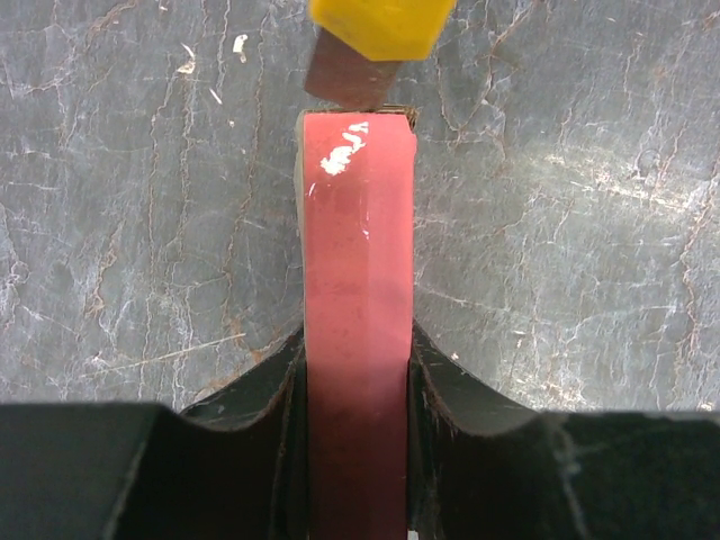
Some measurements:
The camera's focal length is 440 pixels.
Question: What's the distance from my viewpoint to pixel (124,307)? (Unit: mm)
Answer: 206

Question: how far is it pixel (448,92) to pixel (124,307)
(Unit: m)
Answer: 0.172

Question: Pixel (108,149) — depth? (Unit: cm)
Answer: 19.6

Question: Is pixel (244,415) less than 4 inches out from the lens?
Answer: yes

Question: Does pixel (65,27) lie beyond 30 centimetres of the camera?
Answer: no

